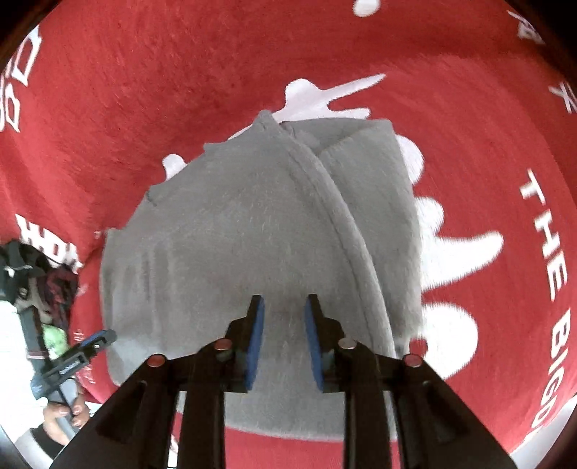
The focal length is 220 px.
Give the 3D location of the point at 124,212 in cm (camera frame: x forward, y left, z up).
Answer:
(29.7, 26.6, 5.2)

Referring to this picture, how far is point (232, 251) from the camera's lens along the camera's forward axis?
17.4 cm

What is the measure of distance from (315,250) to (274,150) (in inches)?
3.69

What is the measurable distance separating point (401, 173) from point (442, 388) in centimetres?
12.7

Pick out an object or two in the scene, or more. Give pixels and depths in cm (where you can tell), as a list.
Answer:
- grey garment [252,245]: 16.7 cm
- red cloth [486,180]

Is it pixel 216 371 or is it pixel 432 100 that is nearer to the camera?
pixel 216 371

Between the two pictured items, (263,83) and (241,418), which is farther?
(263,83)

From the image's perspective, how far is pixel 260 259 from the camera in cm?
16.1

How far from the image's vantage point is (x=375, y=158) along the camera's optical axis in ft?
0.45

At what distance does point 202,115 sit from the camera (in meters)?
0.20

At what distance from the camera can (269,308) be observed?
14.8 centimetres

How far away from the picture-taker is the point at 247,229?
0.17m

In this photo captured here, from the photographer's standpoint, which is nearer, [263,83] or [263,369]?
[263,369]

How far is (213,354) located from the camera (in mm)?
74

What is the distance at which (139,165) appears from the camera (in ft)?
0.77

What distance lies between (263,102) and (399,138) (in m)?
0.14

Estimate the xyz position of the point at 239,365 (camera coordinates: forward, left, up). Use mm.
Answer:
(73, 17, -46)

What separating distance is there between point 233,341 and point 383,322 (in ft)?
0.27
